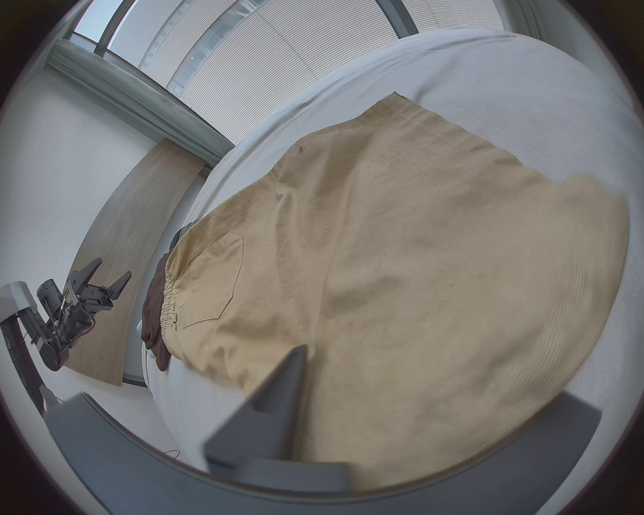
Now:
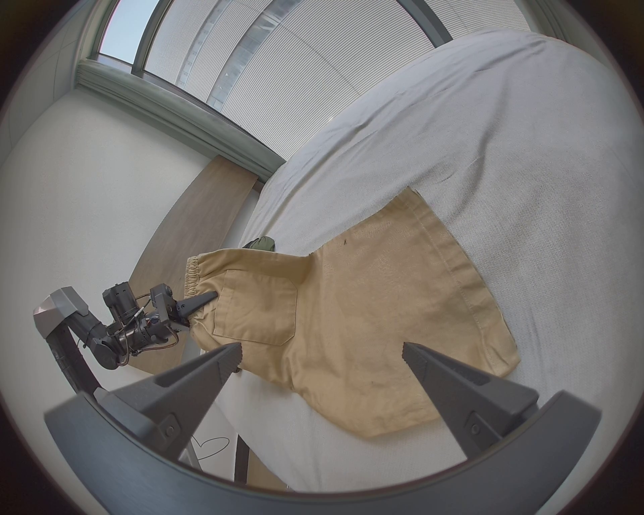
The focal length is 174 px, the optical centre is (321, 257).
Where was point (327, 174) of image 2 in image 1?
[262, 151]
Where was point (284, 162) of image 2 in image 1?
[233, 146]
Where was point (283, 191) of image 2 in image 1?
[224, 175]
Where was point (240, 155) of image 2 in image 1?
[188, 139]
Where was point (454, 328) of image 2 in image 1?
[370, 303]
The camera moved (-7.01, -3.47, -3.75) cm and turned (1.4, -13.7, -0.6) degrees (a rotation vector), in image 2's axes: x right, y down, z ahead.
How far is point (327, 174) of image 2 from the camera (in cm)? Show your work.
Same point in image 1: (262, 151)
Lens distortion: too large to triangulate
Depth ≈ 48.8 cm
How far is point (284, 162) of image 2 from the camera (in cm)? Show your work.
Same point in image 1: (233, 146)
Lens distortion: too large to triangulate
Depth ≈ 124.0 cm
